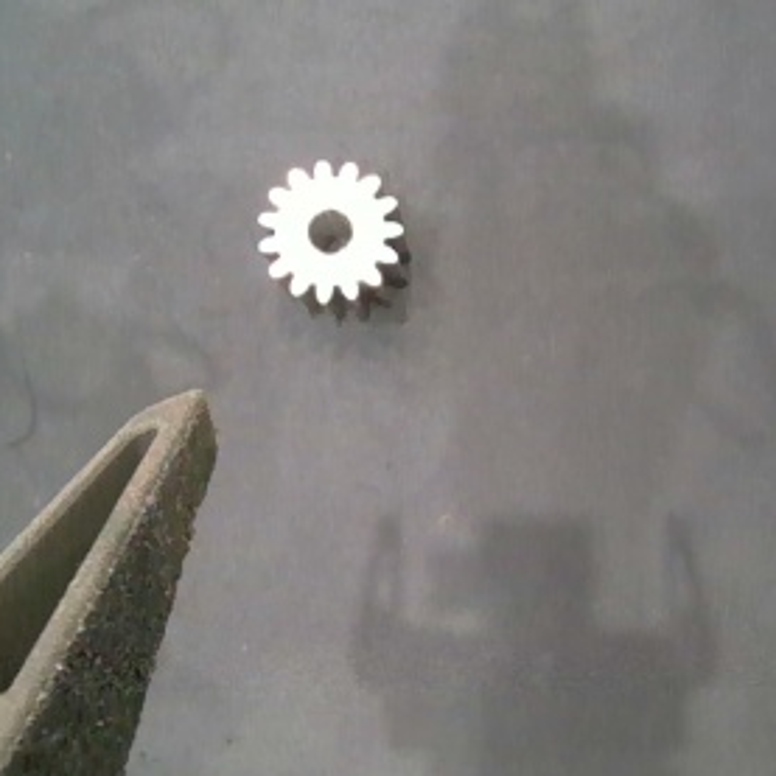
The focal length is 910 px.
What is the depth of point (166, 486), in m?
0.108
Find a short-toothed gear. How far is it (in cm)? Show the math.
Location: (334, 247)
Edges: (331, 166), (331, 301)
Apparent span = 301 - 166 = 135 px
Actual span: about 4.7 cm
Depth = focal length * actual span / apparent span = 910 * 4.7 / 135 = 31.7 cm
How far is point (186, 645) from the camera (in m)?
0.339
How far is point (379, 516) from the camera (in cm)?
34.2
